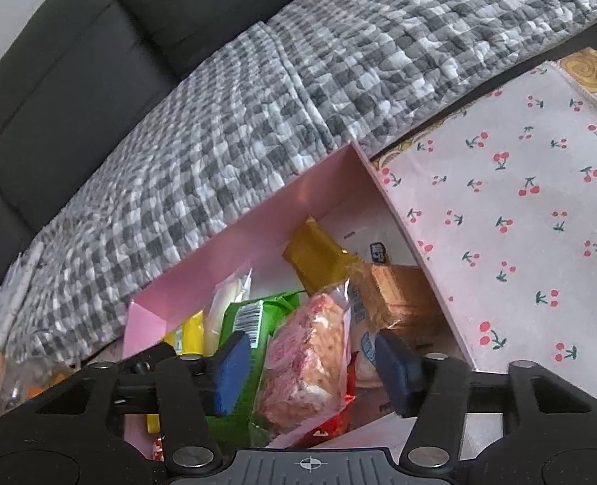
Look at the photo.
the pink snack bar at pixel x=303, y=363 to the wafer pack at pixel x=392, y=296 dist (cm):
5.8
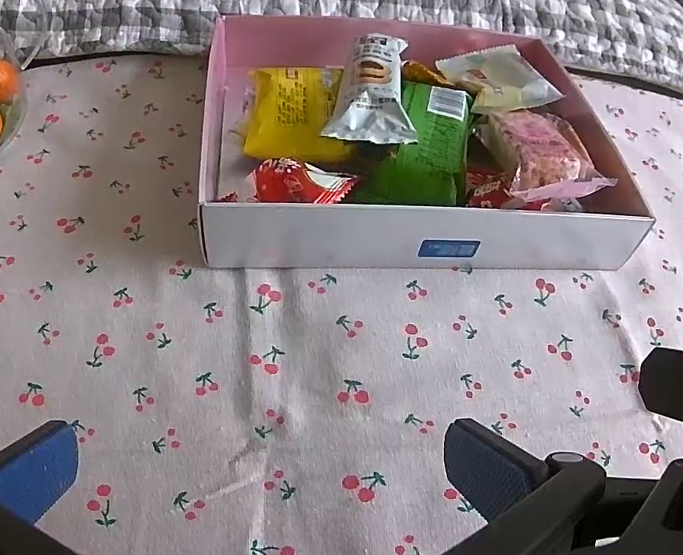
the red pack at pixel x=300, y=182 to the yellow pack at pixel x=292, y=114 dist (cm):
5.8
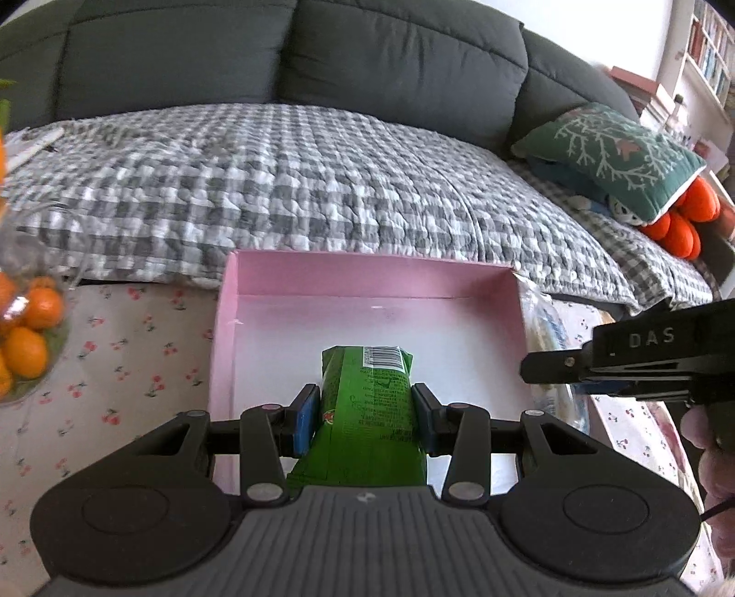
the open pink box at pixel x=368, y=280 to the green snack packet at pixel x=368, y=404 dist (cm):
16.7
